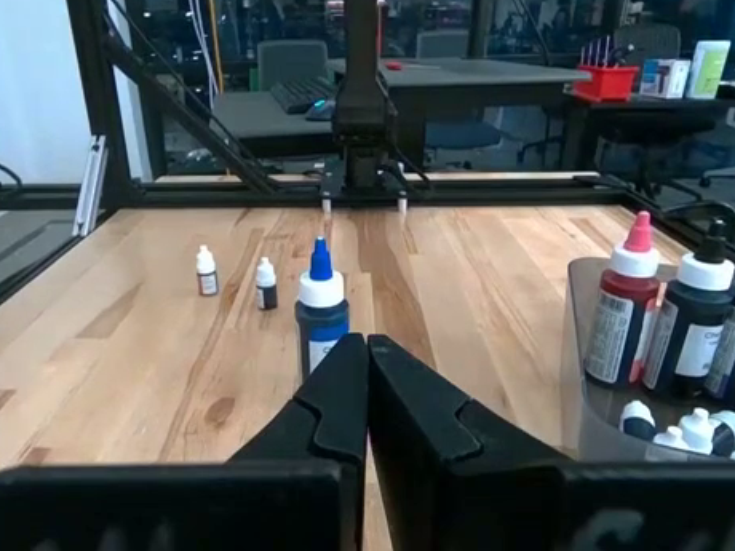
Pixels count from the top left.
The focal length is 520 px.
Is the red-capped bottle at [628, 285]'s width under 2 centimeters?
=> no
So how long's the red-capped bottle at [628, 285]? [cm]
=> 11.7
